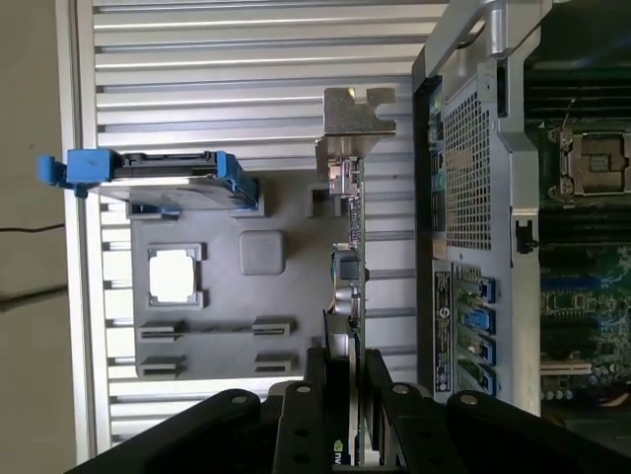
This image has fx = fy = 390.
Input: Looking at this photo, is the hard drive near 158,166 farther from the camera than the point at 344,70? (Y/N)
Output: N
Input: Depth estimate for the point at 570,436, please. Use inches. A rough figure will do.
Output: I'd estimate 4in.
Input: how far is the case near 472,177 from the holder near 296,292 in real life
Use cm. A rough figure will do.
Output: It comes to 20cm.
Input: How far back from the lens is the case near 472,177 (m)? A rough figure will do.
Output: I'd estimate 0.28m.
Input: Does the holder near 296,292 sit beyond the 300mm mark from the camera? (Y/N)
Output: Y
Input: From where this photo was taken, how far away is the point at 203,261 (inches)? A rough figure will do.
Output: Roughly 15in from the viewpoint.
